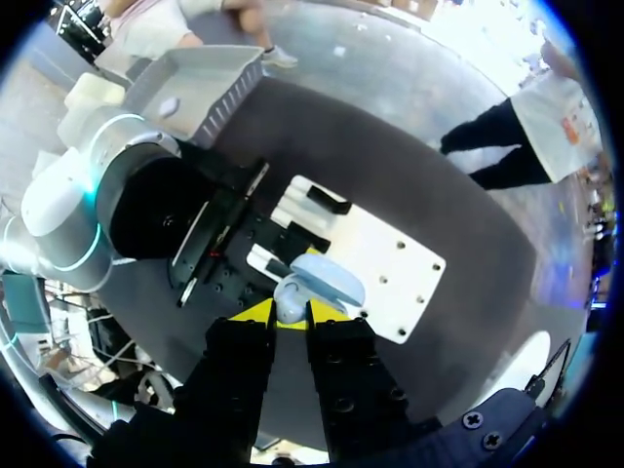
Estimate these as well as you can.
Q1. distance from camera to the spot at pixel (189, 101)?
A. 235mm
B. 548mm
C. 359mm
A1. C. 359mm

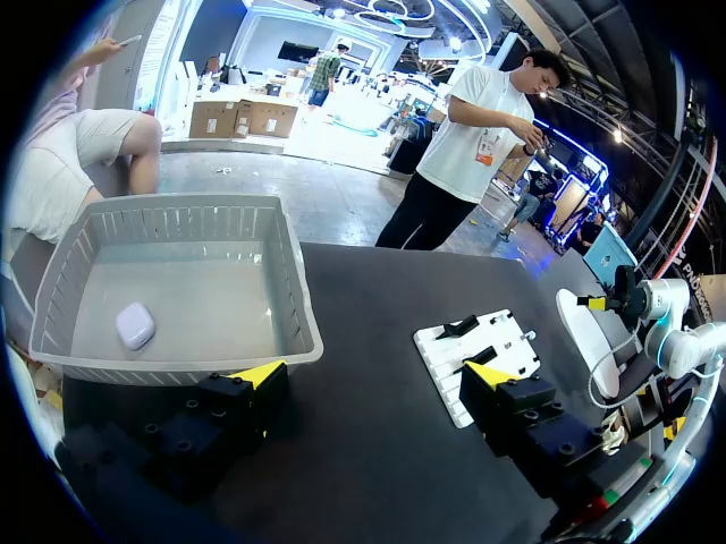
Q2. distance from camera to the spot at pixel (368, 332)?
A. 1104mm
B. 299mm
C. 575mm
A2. B. 299mm

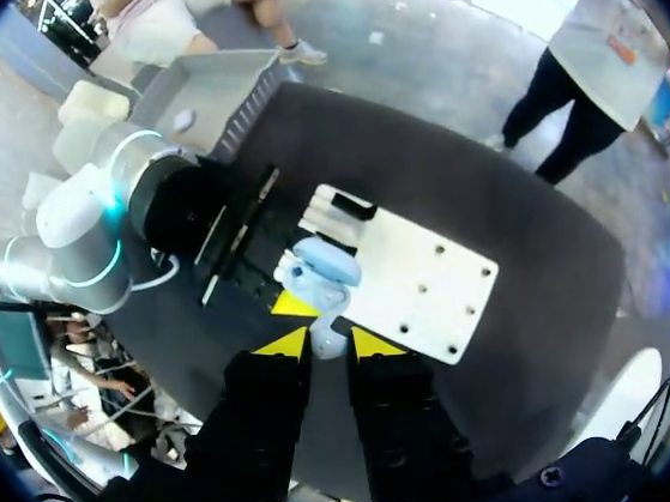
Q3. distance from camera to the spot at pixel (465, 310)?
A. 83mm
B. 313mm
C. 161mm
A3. B. 313mm

